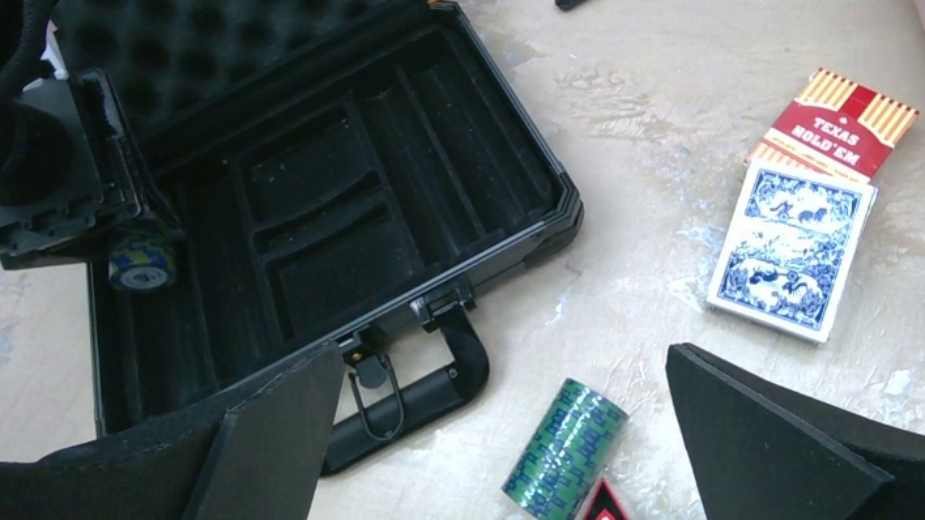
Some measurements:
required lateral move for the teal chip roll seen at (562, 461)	right
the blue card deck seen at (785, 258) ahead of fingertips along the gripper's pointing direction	13.0 cm
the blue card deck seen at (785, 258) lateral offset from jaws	15.6 cm right
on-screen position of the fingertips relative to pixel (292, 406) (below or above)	above
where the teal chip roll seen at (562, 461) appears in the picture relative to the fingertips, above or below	below
